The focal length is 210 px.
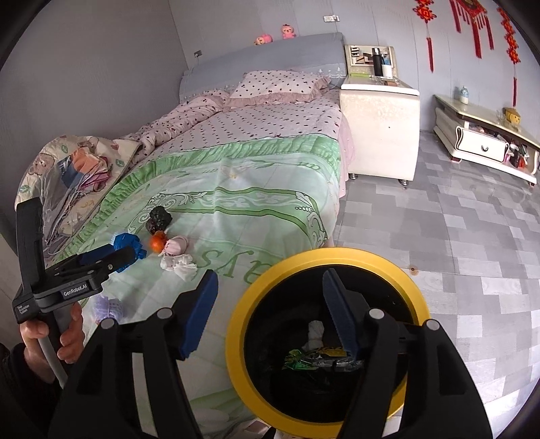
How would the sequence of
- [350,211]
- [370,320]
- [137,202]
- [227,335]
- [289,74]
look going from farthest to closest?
[289,74] → [350,211] → [137,202] → [227,335] → [370,320]

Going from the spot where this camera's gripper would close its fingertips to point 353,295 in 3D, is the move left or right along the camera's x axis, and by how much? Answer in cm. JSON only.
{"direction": "right", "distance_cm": 3.9}

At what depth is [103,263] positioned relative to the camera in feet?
0.485

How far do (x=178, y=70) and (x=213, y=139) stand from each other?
2.020 meters

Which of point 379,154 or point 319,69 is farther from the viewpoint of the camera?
point 319,69

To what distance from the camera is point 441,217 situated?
0.855 meters

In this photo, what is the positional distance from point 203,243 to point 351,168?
1.072 m

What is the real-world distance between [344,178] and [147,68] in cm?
247.7

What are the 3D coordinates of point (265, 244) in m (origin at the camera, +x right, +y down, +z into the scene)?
(-0.010, 0.046, 0.382)

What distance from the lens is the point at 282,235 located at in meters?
0.393

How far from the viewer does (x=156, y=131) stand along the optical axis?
1245 millimetres

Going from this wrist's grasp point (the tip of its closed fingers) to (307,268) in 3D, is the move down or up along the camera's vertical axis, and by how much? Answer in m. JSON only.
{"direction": "down", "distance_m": 0.039}

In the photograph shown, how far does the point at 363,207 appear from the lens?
41.32 inches

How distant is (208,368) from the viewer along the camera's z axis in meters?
0.232

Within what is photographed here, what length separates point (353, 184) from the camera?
3.957ft

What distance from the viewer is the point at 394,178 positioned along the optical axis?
3.646 ft

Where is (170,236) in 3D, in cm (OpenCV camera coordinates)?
(-25.2, 4.3, 47.8)

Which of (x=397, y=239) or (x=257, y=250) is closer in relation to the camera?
(x=257, y=250)

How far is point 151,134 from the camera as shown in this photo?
120.6 centimetres

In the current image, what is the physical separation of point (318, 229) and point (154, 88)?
8.291 feet

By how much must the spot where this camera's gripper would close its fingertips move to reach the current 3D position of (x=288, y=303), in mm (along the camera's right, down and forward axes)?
(27, 97, 181)

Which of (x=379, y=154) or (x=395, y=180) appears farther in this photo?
(x=395, y=180)

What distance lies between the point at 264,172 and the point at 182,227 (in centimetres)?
27.1

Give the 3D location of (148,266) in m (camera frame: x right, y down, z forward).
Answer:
(-0.286, 0.110, 0.414)

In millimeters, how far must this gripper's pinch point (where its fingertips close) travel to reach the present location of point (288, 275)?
181

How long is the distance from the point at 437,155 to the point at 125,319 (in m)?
2.109

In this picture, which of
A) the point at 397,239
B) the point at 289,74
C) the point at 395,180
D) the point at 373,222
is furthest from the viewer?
the point at 289,74
